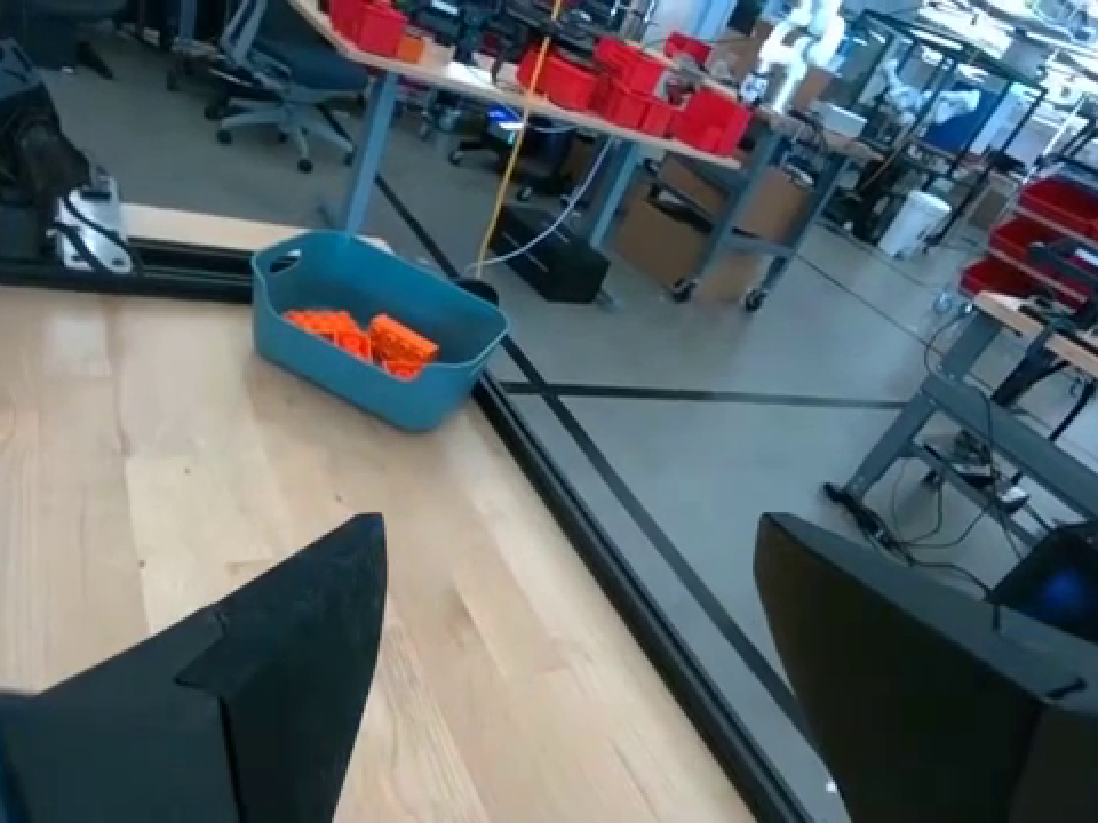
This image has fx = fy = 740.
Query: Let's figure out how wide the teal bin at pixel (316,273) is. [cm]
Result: 20.3 centimeters
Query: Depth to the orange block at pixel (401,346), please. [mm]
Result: 644 millimeters
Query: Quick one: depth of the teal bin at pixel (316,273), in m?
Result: 0.678 meters
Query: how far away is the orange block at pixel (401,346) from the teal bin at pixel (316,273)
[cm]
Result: 11.4 centimeters
